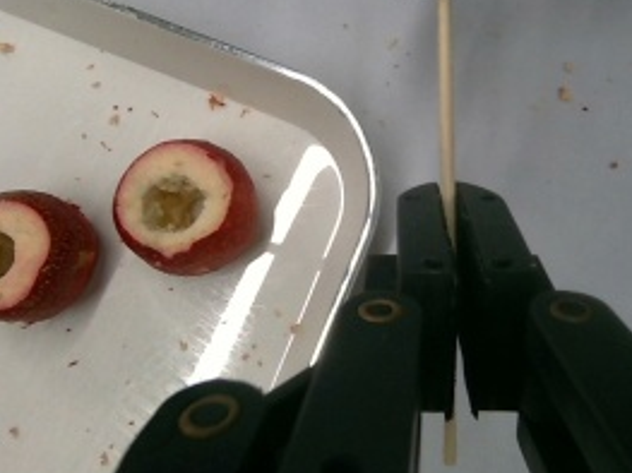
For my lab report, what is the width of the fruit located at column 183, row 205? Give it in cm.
About 3 centimeters.
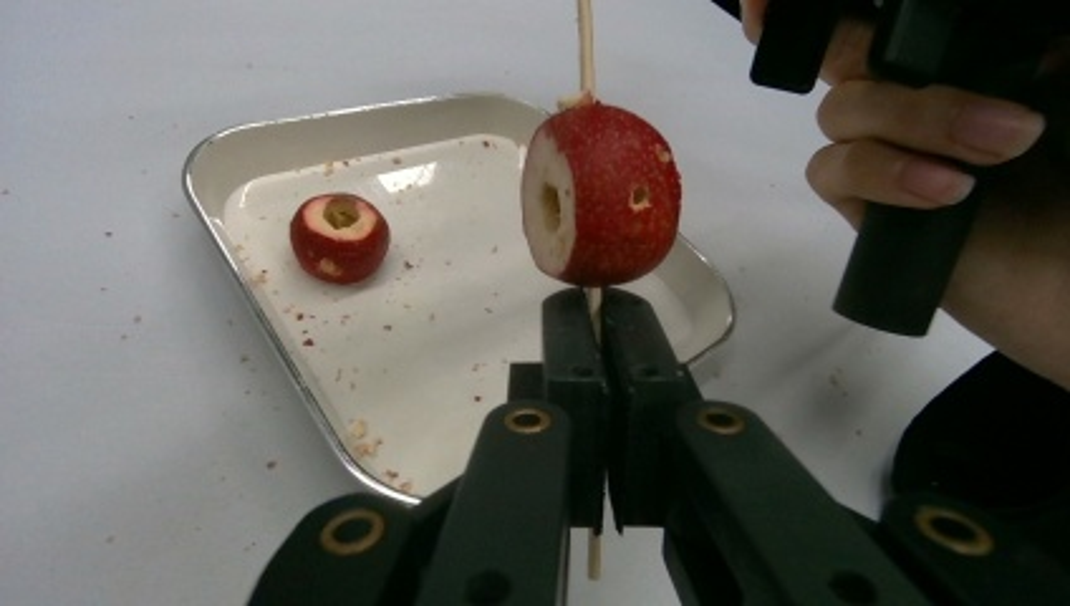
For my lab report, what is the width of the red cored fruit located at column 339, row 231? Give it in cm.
About 3 centimeters.
